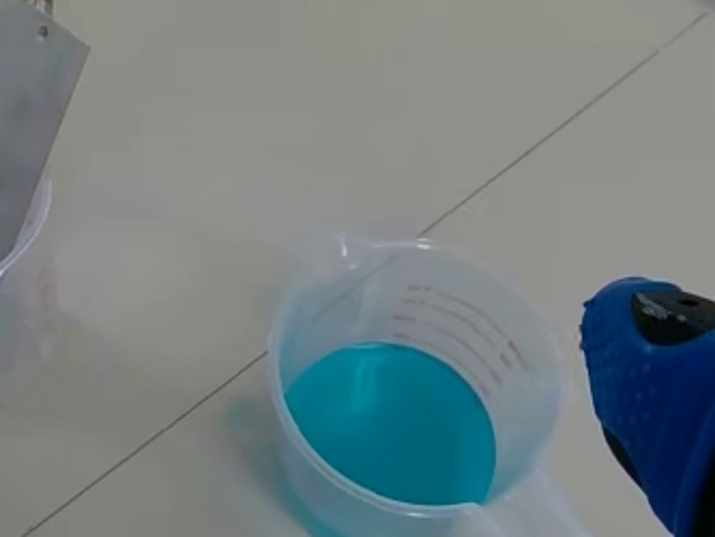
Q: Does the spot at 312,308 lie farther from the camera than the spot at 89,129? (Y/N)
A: N.
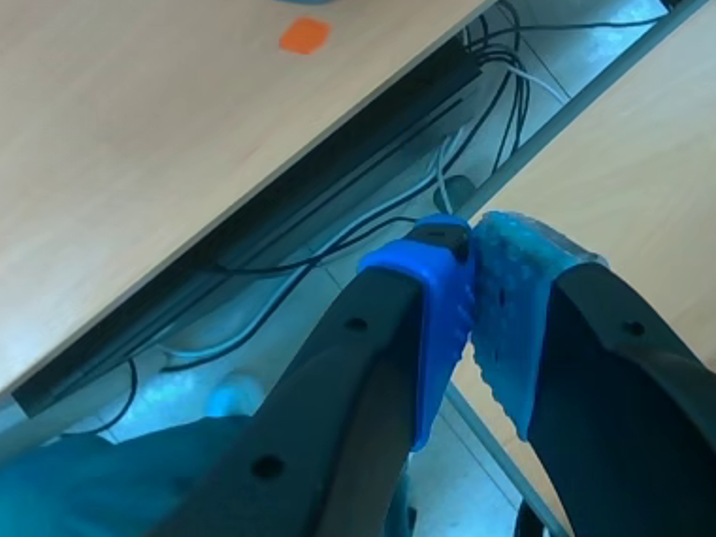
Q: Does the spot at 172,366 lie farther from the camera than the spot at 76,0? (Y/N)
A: Y.
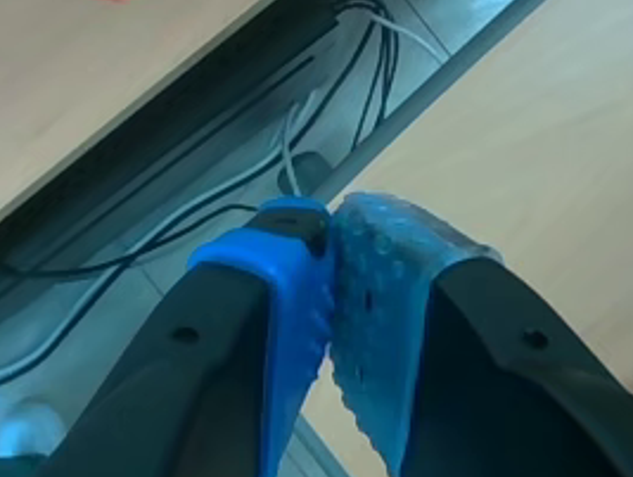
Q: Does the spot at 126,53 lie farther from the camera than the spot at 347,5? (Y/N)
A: N.
